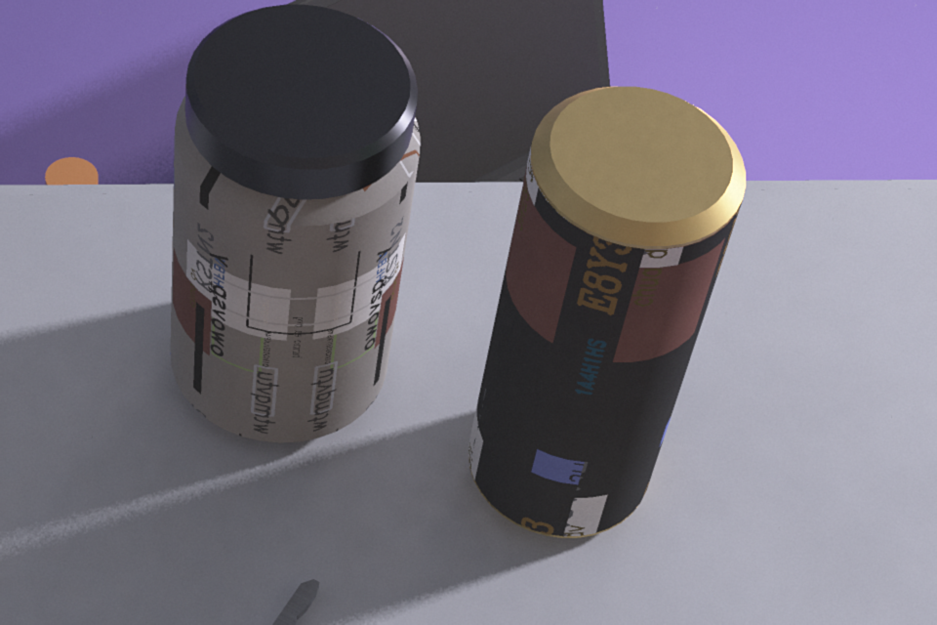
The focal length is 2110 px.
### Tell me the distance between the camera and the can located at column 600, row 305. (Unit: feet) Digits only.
1.7

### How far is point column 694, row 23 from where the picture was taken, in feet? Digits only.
5.3

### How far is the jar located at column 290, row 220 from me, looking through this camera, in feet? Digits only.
1.7

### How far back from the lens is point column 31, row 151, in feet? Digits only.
4.7

